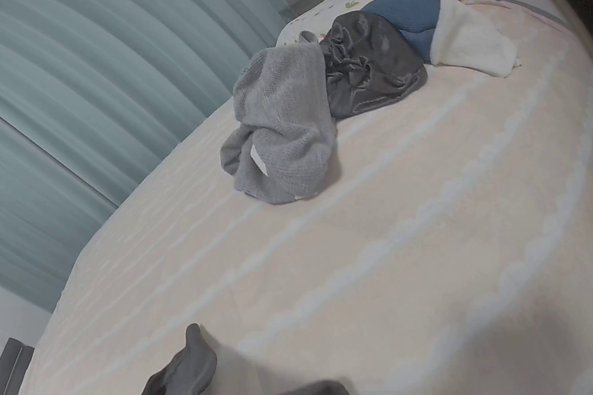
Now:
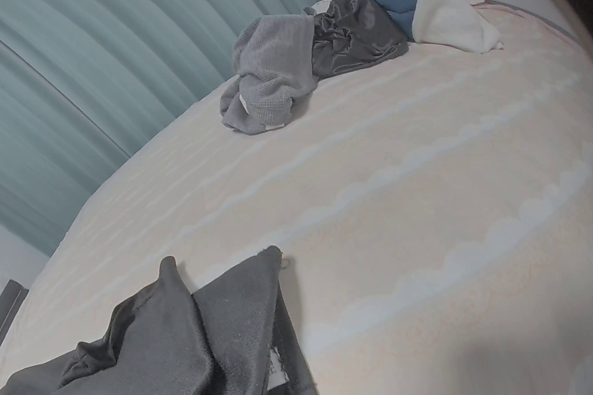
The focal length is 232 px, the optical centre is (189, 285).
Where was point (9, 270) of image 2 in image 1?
[8, 328]
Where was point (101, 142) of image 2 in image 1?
[88, 192]
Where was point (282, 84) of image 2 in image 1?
[313, 142]
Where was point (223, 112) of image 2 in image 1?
[228, 168]
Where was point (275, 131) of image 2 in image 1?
[308, 202]
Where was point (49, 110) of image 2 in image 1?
[32, 165]
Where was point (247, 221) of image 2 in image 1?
[315, 365]
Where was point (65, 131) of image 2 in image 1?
[50, 184]
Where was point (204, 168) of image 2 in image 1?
[222, 250]
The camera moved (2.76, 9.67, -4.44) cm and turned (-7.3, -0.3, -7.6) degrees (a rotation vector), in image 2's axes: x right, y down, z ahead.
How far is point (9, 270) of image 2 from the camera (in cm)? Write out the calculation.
Match in image 1: (8, 328)
Lens distortion: too large to triangulate
Depth by eye ≈ 203.2 cm
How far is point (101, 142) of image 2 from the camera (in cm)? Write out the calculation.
Match in image 1: (88, 192)
Lens distortion: too large to triangulate
Depth by eye ≈ 140.3 cm
